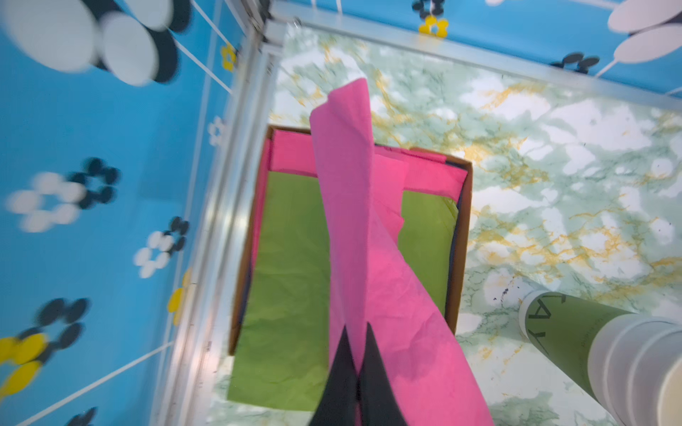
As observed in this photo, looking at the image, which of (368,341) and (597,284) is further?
(597,284)

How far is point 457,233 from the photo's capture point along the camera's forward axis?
9.72 inches

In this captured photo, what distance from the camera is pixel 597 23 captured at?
0.28 metres

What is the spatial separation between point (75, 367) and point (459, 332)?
374 mm

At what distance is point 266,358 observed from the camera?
21.7 centimetres

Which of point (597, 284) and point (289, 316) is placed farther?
point (597, 284)

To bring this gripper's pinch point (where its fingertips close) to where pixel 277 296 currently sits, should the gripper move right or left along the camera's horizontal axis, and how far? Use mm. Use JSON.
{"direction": "left", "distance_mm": 71}

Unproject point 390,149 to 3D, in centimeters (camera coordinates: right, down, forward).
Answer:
(4.2, -5.0, 25.4)

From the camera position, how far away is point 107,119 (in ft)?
0.60

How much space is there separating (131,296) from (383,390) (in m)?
0.30

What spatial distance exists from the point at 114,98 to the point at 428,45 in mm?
335

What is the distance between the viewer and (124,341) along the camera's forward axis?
24.8 centimetres

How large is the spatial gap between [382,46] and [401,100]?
0.07 m

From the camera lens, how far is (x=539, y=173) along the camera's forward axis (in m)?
0.30

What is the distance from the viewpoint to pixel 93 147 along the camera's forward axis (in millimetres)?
179

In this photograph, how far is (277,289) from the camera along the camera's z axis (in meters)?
0.23

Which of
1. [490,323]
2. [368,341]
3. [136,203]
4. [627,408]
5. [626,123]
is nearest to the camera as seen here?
[368,341]

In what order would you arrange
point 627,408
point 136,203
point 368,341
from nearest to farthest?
point 368,341
point 627,408
point 136,203

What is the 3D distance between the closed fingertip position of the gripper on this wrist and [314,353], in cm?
15.4

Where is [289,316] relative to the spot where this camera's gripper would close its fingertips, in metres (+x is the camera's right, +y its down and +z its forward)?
(-0.059, 0.052, 0.130)

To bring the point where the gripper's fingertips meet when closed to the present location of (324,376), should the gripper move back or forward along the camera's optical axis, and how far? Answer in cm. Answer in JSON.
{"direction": "forward", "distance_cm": 12.4}

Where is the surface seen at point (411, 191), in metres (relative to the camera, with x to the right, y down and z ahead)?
(0.061, -0.008, 0.247)

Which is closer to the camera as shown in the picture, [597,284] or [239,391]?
[239,391]

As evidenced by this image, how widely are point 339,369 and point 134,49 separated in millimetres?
265

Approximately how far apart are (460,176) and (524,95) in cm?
16.3

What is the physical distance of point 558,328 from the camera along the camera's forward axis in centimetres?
23.0

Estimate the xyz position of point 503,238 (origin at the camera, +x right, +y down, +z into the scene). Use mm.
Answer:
(188, 45, 296)
